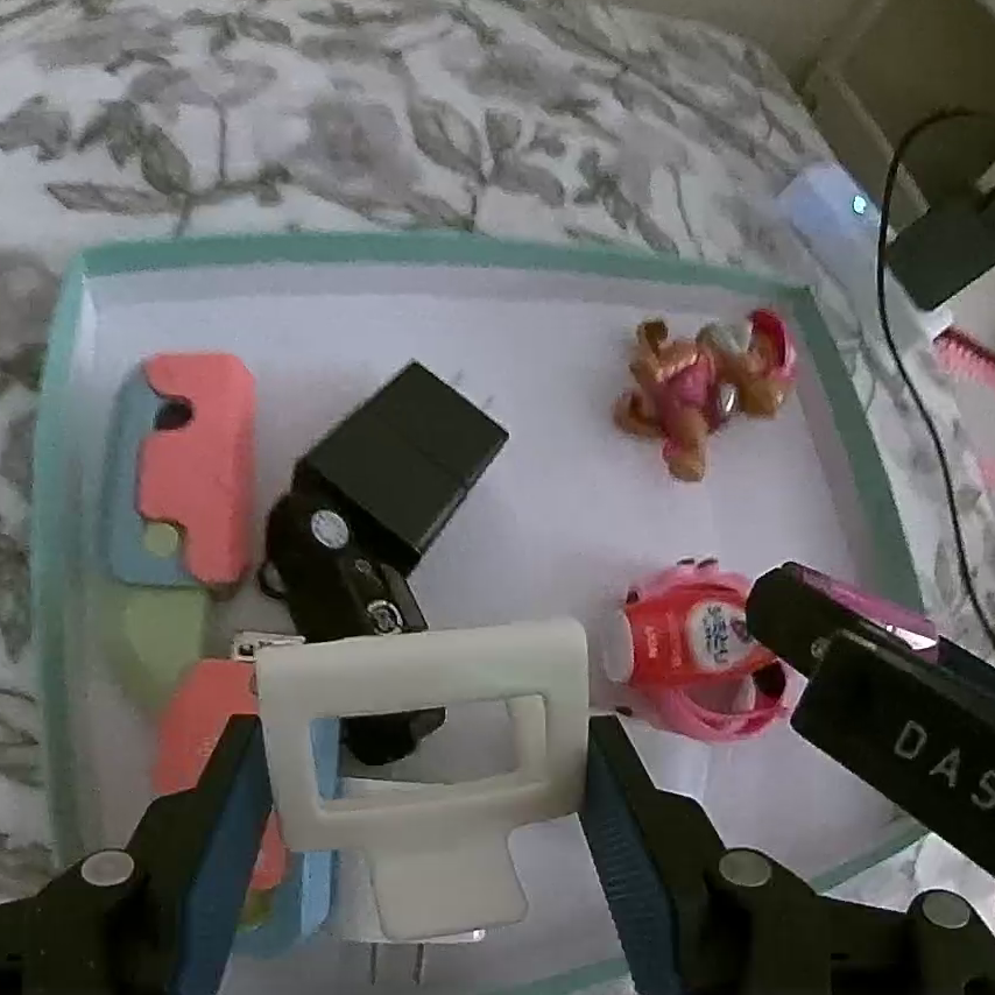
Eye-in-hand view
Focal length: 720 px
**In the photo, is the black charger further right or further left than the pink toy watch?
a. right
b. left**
b.

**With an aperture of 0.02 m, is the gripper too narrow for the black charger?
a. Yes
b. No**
a.

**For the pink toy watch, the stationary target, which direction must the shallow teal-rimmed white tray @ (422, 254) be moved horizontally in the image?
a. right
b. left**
a.

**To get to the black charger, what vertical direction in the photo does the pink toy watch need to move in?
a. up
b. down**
a.

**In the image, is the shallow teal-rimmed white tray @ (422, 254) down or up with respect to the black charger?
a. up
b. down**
a.

